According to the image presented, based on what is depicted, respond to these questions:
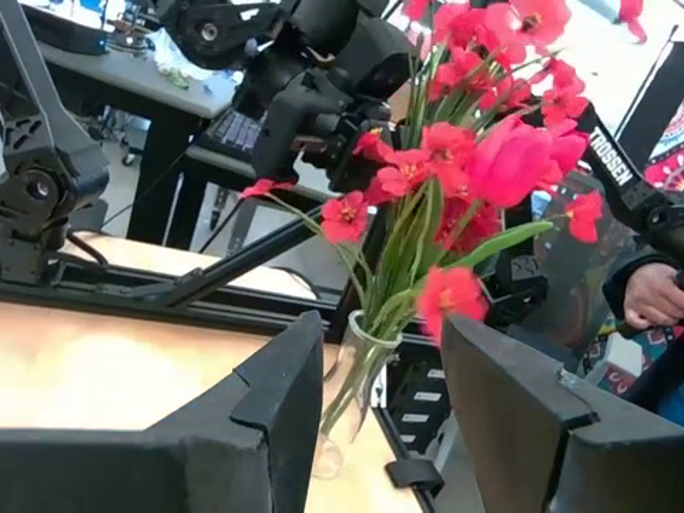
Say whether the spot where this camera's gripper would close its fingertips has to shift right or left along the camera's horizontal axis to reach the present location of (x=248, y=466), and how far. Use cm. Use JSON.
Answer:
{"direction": "left", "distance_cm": 2.0}

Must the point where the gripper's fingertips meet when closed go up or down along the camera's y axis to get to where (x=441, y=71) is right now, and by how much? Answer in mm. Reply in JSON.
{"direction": "up", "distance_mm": 127}

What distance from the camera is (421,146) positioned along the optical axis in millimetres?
270

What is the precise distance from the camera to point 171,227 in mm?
1001

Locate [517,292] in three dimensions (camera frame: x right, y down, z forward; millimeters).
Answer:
(251, 52, 659)

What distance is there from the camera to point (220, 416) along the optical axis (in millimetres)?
61

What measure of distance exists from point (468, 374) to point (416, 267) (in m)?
0.212

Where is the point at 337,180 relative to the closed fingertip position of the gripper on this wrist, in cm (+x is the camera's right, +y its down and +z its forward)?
(-1.3, -7.2, 20.6)

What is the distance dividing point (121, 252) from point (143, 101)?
0.412m

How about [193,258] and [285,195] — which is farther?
[285,195]

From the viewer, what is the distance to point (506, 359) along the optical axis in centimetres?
7.8

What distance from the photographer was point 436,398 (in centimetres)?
67.8

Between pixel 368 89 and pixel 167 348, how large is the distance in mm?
315

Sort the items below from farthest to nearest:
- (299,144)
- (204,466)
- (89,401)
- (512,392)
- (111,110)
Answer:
1. (111,110)
2. (89,401)
3. (299,144)
4. (512,392)
5. (204,466)

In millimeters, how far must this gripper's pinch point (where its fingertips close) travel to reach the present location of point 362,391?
274

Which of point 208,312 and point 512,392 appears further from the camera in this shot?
point 208,312

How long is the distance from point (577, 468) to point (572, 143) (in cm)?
23.1

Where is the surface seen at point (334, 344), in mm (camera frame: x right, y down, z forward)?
(-10, 111, 585)

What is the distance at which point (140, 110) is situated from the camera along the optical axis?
2.833 feet

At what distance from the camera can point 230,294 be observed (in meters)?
0.556

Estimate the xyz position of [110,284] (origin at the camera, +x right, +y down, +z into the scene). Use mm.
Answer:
(-250, 30, 495)

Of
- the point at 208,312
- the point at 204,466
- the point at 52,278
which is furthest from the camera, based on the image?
the point at 208,312

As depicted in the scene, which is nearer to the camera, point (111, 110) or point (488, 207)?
point (488, 207)

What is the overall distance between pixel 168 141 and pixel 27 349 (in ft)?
1.926

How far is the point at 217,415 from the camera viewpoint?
0.202 feet

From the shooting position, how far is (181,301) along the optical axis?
501 millimetres

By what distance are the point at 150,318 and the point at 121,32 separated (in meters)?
0.863
